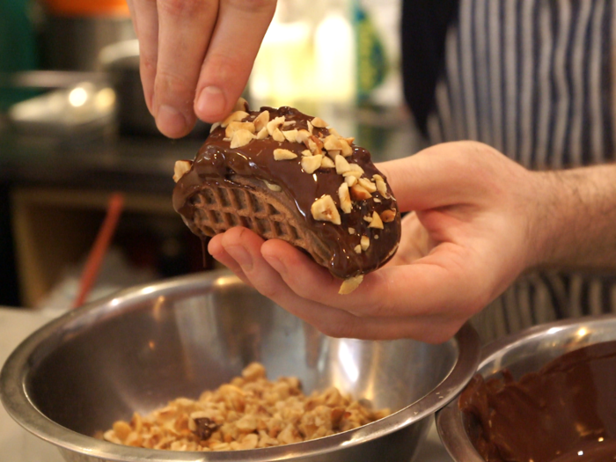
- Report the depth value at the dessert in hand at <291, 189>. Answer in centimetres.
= 40.9
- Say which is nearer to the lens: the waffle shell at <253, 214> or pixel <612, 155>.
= waffle shell at <253, 214>
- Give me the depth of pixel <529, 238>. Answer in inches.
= 19.4
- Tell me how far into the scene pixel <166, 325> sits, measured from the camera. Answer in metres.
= 0.558
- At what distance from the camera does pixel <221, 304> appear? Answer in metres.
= 0.568
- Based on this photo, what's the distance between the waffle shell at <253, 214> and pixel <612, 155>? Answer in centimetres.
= 30.5
